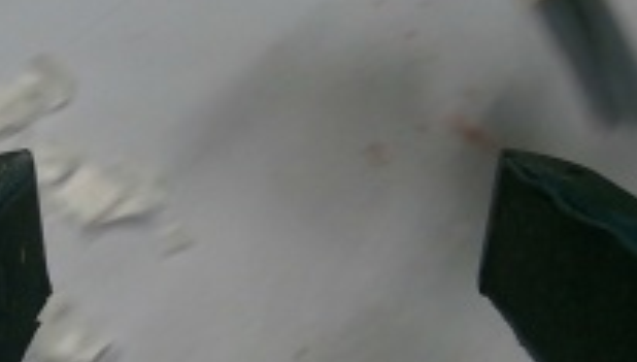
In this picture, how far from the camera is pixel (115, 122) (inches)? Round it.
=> approximately 13 in
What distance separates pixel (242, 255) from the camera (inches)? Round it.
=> approximately 10 in
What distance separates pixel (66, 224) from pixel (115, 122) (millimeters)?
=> approximately 69 mm
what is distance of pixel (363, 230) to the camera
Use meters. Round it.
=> approximately 0.27 m
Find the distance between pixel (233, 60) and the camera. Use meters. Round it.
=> approximately 0.36 m
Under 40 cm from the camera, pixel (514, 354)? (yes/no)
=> yes
